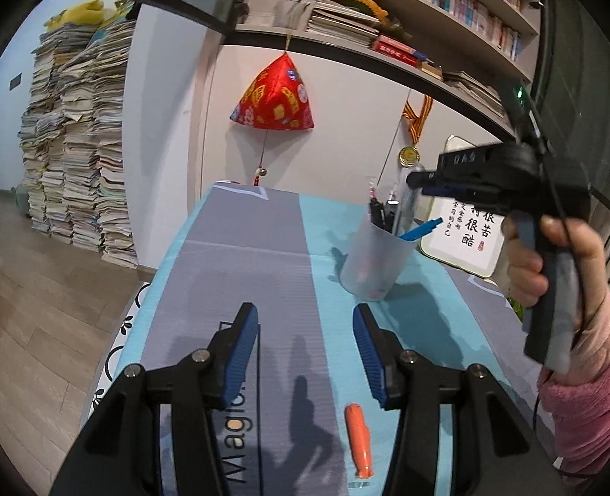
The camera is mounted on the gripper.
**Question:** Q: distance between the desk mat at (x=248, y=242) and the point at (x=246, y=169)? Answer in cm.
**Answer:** 40.3 cm.

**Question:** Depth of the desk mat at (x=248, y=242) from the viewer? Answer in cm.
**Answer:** 32.2 cm.

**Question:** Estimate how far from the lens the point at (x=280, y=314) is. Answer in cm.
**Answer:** 24.2 cm.

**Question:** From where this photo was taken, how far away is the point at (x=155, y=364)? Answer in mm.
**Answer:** 159 mm.

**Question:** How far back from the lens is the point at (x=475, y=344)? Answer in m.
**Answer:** 0.255 m.

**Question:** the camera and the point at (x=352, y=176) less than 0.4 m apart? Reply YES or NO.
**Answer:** NO.

